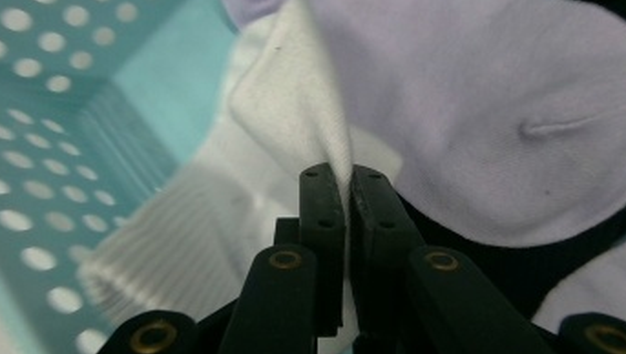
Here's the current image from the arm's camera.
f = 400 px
Next: point (550, 197) or point (265, 223), which is closer to the camera?
point (550, 197)
Next: point (108, 154) or point (449, 276), which is closer to the camera?
point (449, 276)
Next: point (409, 39) or point (522, 216), which is closer to the camera?
point (522, 216)
